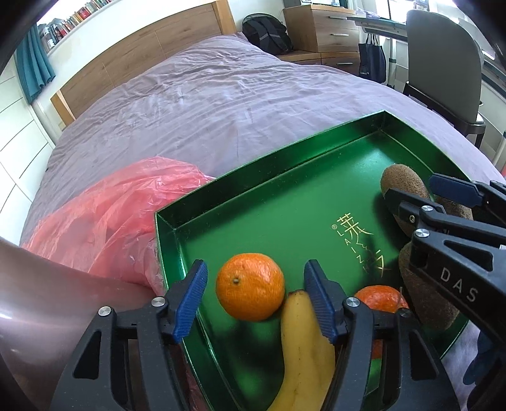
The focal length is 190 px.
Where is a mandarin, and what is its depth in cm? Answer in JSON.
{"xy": [250, 287], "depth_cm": 10.7}
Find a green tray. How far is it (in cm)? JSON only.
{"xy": [285, 221], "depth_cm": 16.4}
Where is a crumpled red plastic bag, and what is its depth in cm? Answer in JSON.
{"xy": [111, 221], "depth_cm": 17.1}
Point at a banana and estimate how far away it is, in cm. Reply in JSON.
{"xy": [304, 348], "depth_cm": 8.4}
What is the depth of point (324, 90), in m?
0.320
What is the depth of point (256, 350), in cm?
11.1
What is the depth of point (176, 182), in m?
0.180
